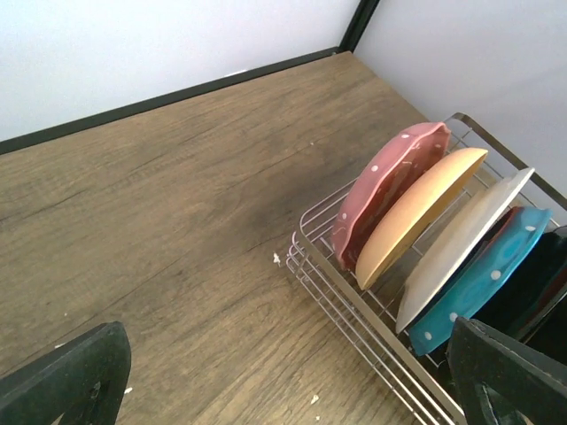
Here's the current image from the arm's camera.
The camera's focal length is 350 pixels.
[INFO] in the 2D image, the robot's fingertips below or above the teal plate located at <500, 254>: below
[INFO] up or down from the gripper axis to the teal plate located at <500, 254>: down
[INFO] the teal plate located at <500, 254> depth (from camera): 28.6cm
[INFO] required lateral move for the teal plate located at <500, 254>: right
